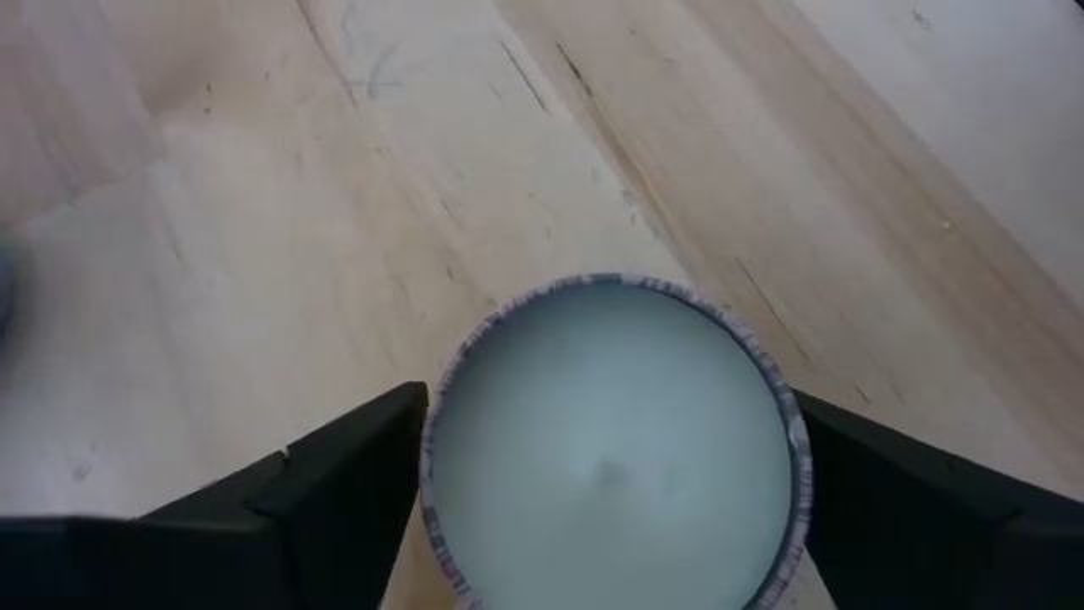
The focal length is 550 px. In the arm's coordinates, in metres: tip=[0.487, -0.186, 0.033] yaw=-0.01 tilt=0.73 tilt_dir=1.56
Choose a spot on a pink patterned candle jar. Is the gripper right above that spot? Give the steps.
Pink patterned candle jar: at (612, 466)
Where the gripper would land: (597, 404)
Error right in the picture ~ -0.001 m
Error up in the picture ~ -0.014 m
Picture right, in the arm's axes = (cos(yaw), sin(yaw)) = (cos(-0.01), sin(-0.01)) = (1.000, -0.010)
Picture up, in the arm's axes = (-sin(yaw), cos(yaw)) = (0.010, 1.000)
Move = error right * picture right + error up * picture up = -0.001 * (1.000, -0.010) + (-0.014) * (0.010, 1.000) = (-0.001, -0.014) m
Target = tip + move = (0.487, -0.186) + (-0.001, -0.014) = (0.486, -0.200) m
Distance to move = sqrt((-0.001)**2 + (-0.014)**2) = 0.014 m
Lined up (within 0.02 m)? 0.014 < 0.02, so yes
